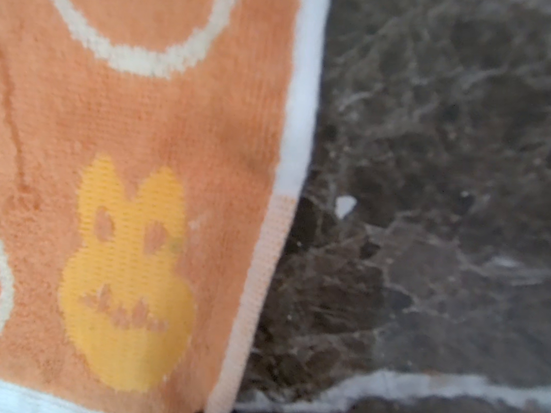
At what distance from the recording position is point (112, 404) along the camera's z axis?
0.297 feet

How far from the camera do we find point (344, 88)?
8.0 centimetres

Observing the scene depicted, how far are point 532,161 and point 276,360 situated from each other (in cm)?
7.0

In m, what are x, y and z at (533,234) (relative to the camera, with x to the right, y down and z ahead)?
(0.054, 0.006, 0.086)

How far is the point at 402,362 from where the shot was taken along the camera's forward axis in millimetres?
91

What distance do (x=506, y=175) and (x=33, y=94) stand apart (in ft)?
0.352

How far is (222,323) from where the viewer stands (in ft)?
0.283

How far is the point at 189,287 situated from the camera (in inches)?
3.35

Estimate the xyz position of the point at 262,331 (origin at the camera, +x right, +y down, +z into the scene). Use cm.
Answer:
(-0.4, 3.1, 9.0)

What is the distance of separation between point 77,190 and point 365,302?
0.249 ft

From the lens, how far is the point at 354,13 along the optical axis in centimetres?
7.8

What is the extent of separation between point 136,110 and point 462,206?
7.6 centimetres

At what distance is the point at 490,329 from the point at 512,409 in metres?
0.021

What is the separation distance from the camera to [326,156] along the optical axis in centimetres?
8.2

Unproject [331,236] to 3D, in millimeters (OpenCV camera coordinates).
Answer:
(12, 7, 86)

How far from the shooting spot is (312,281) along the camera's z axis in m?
0.088

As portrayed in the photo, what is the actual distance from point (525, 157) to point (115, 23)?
0.299 ft

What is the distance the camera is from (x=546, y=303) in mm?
89
